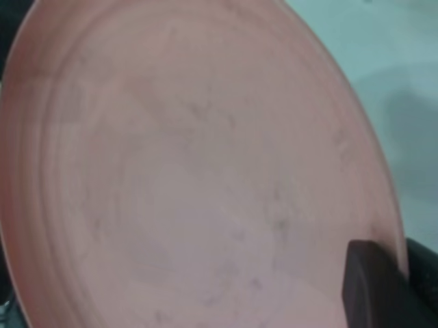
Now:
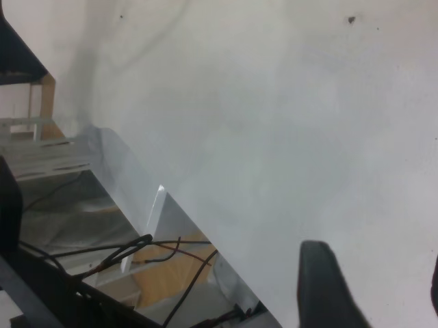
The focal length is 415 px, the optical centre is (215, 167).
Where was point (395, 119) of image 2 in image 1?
out of view
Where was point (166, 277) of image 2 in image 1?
out of view
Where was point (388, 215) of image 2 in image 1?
out of view
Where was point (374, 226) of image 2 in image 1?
out of view
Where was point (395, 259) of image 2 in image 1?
out of view
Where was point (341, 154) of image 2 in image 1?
out of view
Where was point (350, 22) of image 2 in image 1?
out of view
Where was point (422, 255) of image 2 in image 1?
out of view
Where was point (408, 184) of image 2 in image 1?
out of view
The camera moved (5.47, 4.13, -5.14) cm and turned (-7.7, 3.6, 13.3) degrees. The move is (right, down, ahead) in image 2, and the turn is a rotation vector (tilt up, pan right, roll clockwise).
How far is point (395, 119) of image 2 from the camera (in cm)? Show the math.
Match in image 1: out of view, so can't triangulate
Depth ≈ 25.7 cm
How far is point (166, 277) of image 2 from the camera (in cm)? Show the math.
Match in image 1: out of view, so can't triangulate
Depth ≈ 211.5 cm
